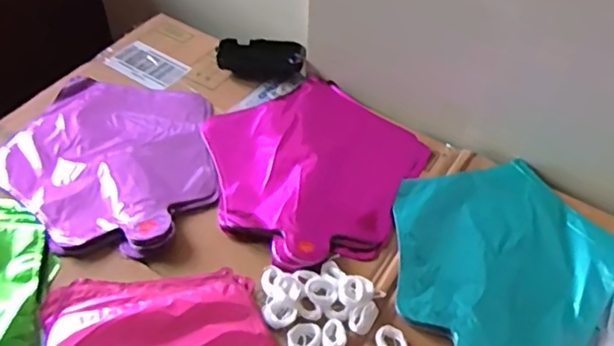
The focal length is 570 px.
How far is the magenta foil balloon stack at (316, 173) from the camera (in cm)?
62.5
